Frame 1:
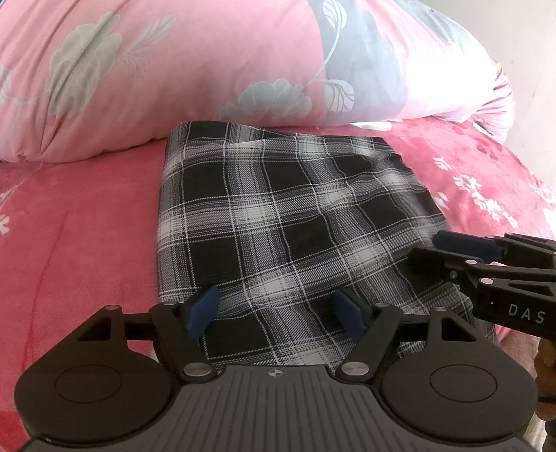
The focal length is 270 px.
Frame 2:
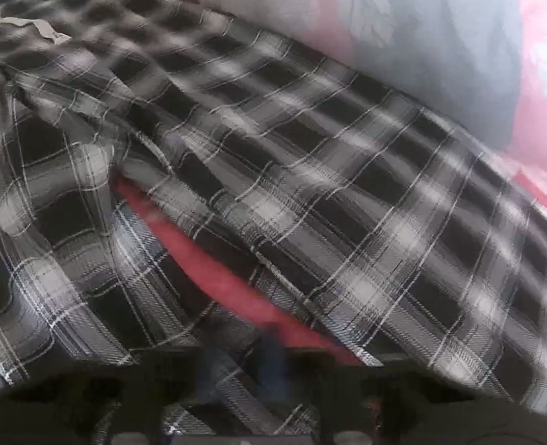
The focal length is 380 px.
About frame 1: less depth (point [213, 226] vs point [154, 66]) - Point [213, 226]
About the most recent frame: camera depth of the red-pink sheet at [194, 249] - 8.2 in
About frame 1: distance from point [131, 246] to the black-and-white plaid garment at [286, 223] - 4.6 in
